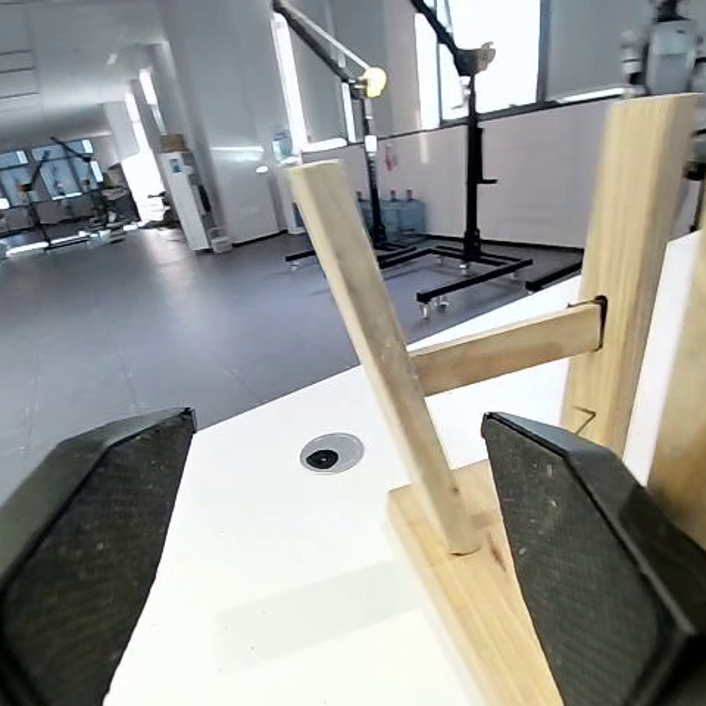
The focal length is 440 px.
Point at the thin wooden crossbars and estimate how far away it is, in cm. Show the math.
Location: (505, 346)
Endpoints: (417, 374), (600, 325)
Apparent size = √((600 - 417)² + (374 - 325)²) = 189 px
Physical size ≈ 9.1 cm
Distance from the camera = focal length · physical size / apparent size = 440 · 9.1 / 189 = 21.2 cm
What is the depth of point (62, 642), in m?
0.06
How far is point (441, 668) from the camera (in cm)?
22.0
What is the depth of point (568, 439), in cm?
8.7
